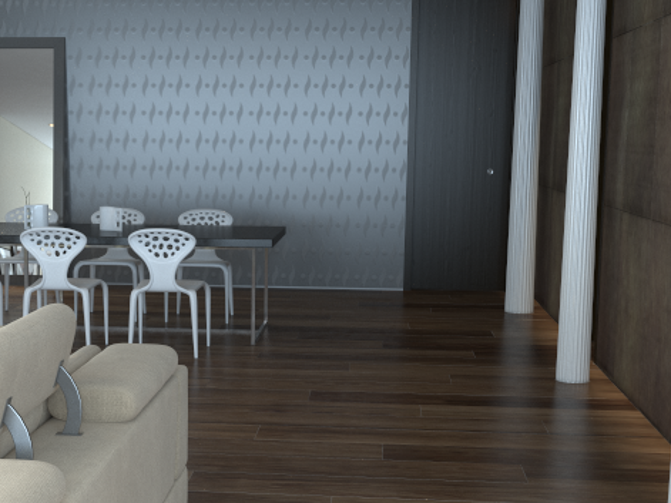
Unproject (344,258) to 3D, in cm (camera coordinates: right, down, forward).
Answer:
(8, 7, 1180)

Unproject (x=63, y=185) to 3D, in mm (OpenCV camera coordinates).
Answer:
(-2532, -612, 11682)

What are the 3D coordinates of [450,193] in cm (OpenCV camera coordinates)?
(105, -53, 1180)

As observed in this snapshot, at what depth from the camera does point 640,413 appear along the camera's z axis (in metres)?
6.65

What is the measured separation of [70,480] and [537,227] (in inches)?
341

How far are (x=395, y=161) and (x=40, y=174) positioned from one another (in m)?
3.29

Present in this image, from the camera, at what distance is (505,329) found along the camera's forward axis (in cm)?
948

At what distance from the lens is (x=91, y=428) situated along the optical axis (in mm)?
3517

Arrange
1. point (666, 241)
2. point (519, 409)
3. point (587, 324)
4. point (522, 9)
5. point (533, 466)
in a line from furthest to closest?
point (522, 9) → point (587, 324) → point (519, 409) → point (666, 241) → point (533, 466)

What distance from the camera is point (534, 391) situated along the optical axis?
283 inches

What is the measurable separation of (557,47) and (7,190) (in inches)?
201

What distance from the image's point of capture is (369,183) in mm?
11730

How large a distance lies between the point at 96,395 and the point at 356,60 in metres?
8.38

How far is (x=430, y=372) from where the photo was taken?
303 inches

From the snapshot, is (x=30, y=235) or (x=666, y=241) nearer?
(x=666, y=241)

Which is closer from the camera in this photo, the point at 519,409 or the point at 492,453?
the point at 492,453

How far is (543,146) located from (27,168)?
15.4 ft

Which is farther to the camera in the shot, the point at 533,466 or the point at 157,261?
the point at 157,261

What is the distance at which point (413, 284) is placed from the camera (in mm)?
11888

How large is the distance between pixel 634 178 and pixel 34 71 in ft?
21.4

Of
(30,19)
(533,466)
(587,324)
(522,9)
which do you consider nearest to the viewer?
(533,466)

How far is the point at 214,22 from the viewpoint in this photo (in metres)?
11.6

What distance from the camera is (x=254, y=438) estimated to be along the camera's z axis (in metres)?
5.91
